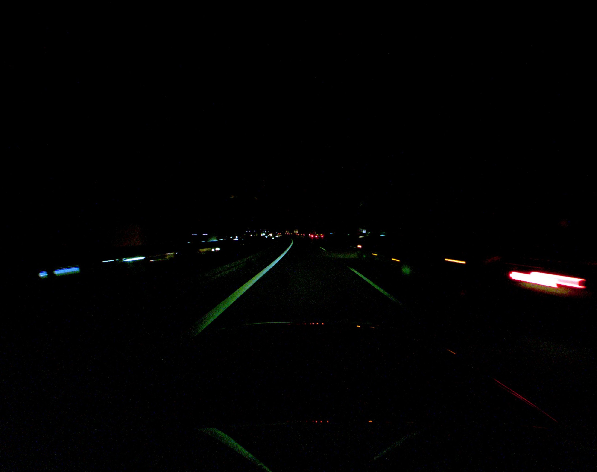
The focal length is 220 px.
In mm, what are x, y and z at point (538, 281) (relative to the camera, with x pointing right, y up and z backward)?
(3065, -606, -2901)

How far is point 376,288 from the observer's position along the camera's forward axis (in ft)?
20.3

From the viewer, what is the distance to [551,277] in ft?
8.81

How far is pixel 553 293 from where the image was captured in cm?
292

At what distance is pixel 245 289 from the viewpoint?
6447 mm

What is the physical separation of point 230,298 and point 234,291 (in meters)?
0.57

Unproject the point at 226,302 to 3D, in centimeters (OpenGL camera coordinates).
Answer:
(-178, -156, -519)

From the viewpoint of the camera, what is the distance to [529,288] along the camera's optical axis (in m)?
2.90

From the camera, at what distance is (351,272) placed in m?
9.08

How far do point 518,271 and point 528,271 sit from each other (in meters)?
0.13

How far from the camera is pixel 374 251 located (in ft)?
30.3

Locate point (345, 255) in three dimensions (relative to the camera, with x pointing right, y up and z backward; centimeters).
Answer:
(318, -150, -1654)

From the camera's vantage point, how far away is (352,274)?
8.62 m

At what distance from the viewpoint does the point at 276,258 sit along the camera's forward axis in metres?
15.1
